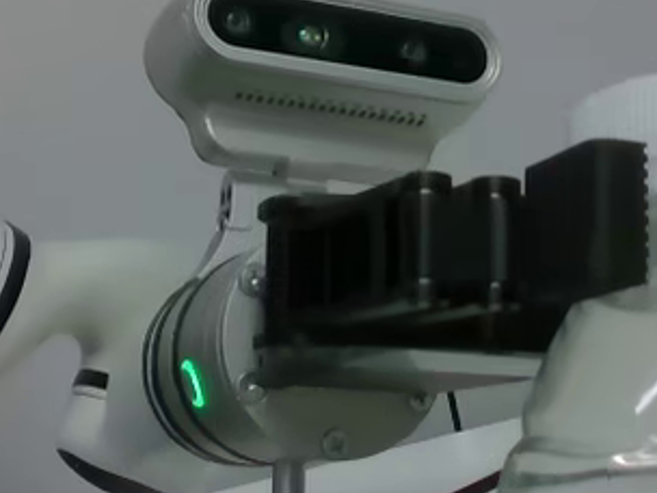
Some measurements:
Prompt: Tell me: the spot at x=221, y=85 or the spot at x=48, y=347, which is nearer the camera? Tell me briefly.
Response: Pretty sure it's the spot at x=221, y=85.

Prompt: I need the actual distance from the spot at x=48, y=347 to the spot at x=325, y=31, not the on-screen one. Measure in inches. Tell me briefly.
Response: About 18.3 inches.

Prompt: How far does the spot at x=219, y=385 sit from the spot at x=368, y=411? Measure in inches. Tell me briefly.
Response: Looks like 1.5 inches.

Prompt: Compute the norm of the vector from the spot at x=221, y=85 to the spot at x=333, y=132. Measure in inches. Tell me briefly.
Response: About 1.4 inches.

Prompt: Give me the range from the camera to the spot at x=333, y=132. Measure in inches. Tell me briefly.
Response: Roughly 13.2 inches from the viewpoint.

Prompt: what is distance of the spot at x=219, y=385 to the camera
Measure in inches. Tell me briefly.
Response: Its depth is about 11.6 inches.

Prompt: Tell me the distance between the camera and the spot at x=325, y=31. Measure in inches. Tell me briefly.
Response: Close to 12.3 inches.

